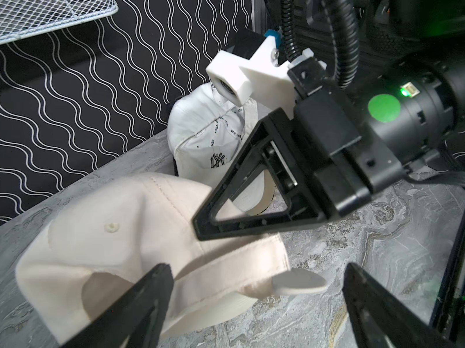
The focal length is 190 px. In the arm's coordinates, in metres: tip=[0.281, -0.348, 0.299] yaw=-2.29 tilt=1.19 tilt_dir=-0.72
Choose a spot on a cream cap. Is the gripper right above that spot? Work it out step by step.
Cream cap: pixel (103, 229)
Where the gripper would land: (259, 324)
Offset right in the image: about -0.102 m
Offset up in the image: about 0.030 m
Image right, in the arm's axes = (cos(yaw), sin(yaw)) = (cos(-2.29), sin(-2.29)) = (-0.659, -0.752)
Image up, in the arm's axes = (-sin(yaw), cos(yaw)) = (0.752, -0.659)
Move = offset right * image right + offset up * image up = -0.102 * (-0.659, -0.752) + 0.030 * (0.752, -0.659) = (0.090, 0.057) m
New position = tip + move = (0.281, -0.348) + (0.090, 0.057) = (0.371, -0.291) m
Distance to move = sqrt(0.090^2 + 0.057^2) = 0.107 m
Lined up (within 0.02 m)? 0.107 >= 0.02, so no
